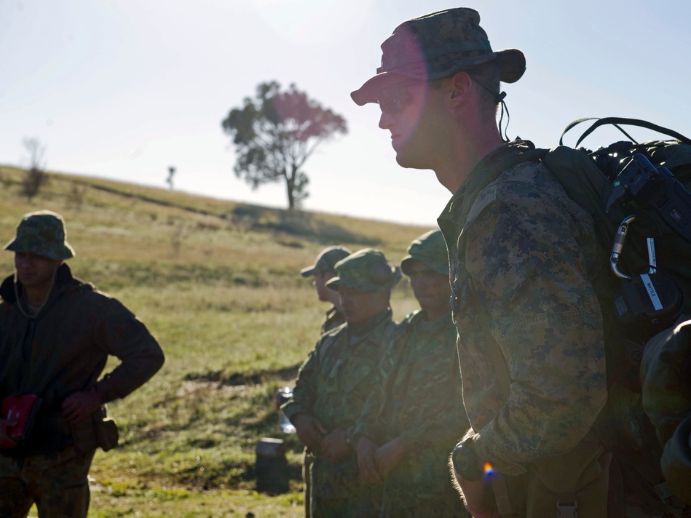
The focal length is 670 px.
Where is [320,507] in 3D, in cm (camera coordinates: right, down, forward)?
(-17, 167, 451)

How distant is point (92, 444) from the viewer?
4528mm

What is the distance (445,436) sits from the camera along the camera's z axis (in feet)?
12.9

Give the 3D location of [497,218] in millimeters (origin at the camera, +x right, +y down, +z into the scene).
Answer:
(438, -116, 1935)

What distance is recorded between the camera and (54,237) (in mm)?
4882

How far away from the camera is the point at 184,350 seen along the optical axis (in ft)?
44.7

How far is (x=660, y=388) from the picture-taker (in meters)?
1.44

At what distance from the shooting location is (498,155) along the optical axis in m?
2.18

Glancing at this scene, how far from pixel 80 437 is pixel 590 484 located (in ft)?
11.7

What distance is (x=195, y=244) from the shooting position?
99.6ft

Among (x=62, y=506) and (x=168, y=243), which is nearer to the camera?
(x=62, y=506)

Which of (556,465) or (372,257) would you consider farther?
(372,257)

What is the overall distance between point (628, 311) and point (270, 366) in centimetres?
1029

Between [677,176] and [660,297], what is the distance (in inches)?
16.1

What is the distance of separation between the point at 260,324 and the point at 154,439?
7.03 meters

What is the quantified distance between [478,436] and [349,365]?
9.18ft

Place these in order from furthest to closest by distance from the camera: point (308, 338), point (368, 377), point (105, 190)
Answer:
point (105, 190) → point (308, 338) → point (368, 377)

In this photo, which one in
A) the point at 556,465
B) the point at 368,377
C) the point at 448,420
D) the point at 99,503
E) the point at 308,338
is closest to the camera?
the point at 556,465

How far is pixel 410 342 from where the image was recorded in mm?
4224

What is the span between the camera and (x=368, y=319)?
4.92 metres

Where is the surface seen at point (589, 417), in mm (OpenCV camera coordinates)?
(656, 426, 1808)

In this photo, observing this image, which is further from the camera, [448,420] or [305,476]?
[305,476]

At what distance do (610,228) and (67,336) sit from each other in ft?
12.5
